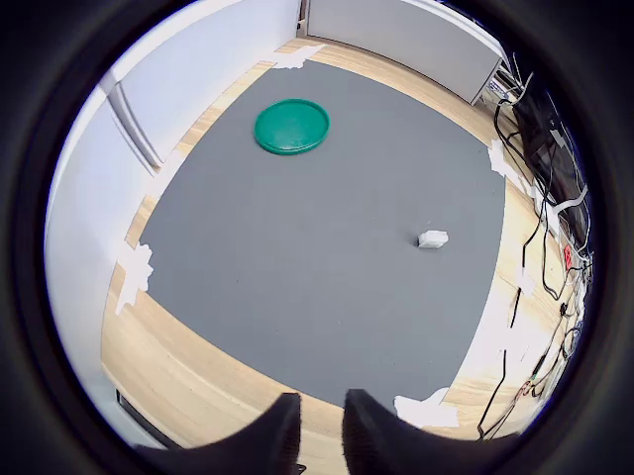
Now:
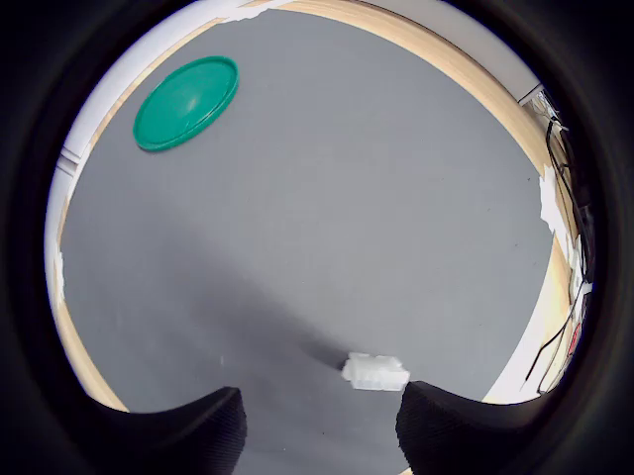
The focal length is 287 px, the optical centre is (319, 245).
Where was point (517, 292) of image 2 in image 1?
[487, 207]
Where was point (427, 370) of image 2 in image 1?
[455, 244]
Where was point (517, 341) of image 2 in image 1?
[500, 234]
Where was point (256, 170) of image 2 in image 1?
[356, 164]
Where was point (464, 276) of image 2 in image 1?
[454, 199]
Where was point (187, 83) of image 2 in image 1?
[288, 117]
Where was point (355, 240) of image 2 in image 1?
[406, 188]
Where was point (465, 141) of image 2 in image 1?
[439, 141]
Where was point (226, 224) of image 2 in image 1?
[350, 187]
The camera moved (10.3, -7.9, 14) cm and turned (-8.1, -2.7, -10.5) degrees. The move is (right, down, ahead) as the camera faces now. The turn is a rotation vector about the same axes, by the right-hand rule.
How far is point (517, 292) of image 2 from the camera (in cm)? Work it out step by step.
Same point in image 1: (487, 207)
Lens distortion: too large to triangulate
Estimated depth ≈ 13.2 cm
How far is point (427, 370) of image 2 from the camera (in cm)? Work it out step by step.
Same point in image 1: (455, 244)
Lens distortion: too large to triangulate
Estimated depth ≈ 12.5 cm
